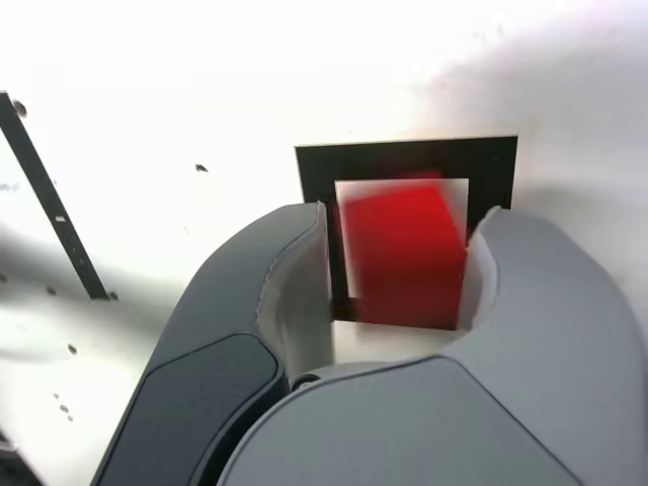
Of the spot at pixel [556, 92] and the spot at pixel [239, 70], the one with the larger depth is the spot at pixel [239, 70].
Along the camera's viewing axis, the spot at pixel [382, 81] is 0.16 metres out.
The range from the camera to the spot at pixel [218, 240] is 0.23 metres.
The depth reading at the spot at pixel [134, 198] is 0.24 metres.
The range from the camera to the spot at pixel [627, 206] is 0.16 metres.
